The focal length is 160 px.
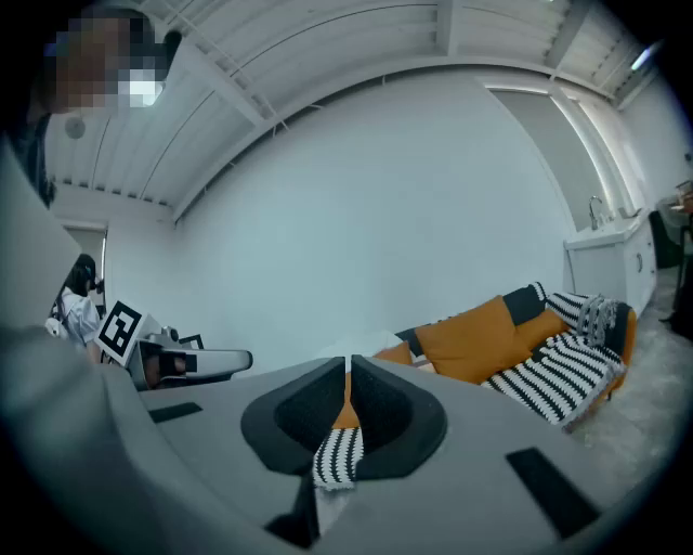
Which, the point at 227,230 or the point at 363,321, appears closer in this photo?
the point at 363,321

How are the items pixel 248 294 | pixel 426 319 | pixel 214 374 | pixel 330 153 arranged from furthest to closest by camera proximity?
pixel 248 294
pixel 330 153
pixel 426 319
pixel 214 374

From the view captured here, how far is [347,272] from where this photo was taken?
107.4 cm

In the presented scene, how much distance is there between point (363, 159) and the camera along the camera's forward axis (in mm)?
1052

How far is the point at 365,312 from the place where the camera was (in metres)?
1.039

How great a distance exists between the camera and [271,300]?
1230 mm

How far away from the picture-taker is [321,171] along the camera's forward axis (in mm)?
1140

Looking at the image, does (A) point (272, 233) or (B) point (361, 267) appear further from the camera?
(A) point (272, 233)

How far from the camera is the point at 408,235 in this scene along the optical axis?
97.4 cm

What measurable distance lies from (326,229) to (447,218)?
80.8 cm

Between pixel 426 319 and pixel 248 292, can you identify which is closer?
pixel 426 319

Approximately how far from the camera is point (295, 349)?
1170mm

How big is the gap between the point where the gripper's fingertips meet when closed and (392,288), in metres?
0.938

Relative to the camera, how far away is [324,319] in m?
1.111

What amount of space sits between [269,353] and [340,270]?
0.937m

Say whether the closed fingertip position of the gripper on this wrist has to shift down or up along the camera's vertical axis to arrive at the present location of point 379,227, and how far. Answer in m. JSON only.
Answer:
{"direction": "up", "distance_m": 0.376}

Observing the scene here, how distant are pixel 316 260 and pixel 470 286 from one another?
102.1 cm

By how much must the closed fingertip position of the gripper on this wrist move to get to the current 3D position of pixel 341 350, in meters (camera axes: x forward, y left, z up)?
(0.837, 0.025, -0.395)

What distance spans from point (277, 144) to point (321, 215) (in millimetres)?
978

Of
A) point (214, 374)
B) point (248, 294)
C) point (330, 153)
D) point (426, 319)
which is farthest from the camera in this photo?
point (248, 294)

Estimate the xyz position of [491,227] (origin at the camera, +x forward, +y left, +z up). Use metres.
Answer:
(0.823, -0.922, 0.319)

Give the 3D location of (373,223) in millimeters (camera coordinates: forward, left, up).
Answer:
(1034, -171, 348)

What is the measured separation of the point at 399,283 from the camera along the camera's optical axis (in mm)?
988

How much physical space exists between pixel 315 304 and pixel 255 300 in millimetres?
579

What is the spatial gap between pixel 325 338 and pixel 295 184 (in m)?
1.220

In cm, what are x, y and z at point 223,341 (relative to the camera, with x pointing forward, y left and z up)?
(140.2, 128.4, -67.8)

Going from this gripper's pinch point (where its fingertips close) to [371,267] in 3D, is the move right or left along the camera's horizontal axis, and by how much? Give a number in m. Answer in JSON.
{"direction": "right", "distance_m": 0.167}
